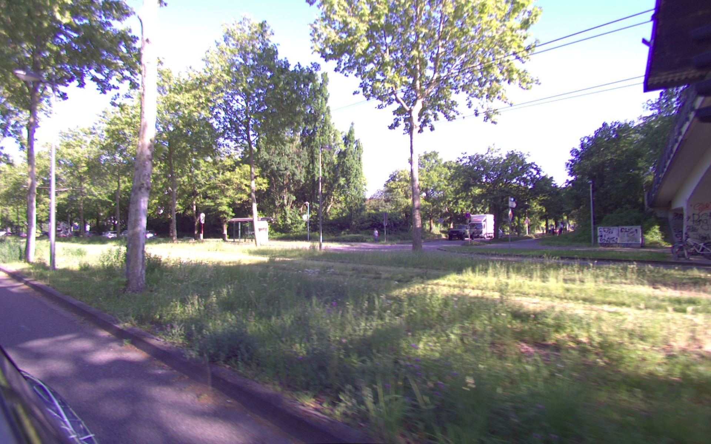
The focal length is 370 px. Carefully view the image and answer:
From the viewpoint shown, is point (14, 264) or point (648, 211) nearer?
point (14, 264)

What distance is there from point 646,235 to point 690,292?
2402cm

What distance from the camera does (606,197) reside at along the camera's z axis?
35.0m

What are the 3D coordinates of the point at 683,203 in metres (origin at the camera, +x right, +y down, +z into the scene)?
(22.25, -1.12, 24.69)

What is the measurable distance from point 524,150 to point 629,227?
704 inches

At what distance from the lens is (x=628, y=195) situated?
31.3 meters

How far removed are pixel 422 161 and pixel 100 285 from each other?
173ft

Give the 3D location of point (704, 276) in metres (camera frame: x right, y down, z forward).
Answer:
(9.40, 1.44, 9.79)

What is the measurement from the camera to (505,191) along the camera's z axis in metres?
39.7

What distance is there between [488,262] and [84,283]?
12344mm

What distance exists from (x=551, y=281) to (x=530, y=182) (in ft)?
110

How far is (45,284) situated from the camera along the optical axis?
359 inches

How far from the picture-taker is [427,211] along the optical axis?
5736 centimetres

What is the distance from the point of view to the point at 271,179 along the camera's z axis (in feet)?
156

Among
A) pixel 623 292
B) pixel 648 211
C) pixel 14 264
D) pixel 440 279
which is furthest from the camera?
pixel 648 211

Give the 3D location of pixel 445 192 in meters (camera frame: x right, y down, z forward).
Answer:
(13.48, -3.84, 52.15)

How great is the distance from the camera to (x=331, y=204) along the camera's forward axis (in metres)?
56.6

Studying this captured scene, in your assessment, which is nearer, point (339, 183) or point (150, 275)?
point (150, 275)

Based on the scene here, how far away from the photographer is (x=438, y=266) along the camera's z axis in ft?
40.5

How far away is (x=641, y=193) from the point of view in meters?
32.7

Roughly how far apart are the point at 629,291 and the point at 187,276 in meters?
9.56

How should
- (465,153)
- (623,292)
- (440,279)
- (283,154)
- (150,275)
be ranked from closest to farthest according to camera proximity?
(623,292) < (150,275) < (440,279) < (465,153) < (283,154)

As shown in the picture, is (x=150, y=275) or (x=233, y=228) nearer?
(x=150, y=275)
